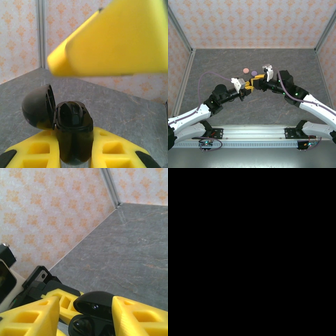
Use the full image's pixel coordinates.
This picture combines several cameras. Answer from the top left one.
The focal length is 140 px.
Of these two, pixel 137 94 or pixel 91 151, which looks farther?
pixel 137 94

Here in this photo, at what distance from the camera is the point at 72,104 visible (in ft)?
0.243

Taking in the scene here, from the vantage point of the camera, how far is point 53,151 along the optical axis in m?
0.060

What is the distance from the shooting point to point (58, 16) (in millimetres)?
731

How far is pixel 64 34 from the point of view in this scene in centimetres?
76.0

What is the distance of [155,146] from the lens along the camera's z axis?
417 millimetres

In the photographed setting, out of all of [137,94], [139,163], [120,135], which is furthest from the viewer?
[137,94]

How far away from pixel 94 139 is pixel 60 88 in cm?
59.0

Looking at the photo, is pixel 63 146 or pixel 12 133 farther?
pixel 12 133

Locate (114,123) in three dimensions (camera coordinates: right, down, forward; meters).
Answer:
(0.106, 0.137, 0.482)

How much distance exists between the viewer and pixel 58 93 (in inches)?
24.01

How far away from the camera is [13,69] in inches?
27.69

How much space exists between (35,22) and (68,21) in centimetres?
19.5

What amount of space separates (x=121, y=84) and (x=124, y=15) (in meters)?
0.707

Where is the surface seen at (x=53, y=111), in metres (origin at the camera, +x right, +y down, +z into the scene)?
(-0.017, 0.015, 0.075)

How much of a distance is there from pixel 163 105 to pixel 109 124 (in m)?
0.301

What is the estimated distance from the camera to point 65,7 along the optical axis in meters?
0.698

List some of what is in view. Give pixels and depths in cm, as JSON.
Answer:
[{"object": "black charging case", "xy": [71, 133], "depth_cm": 6.5}]
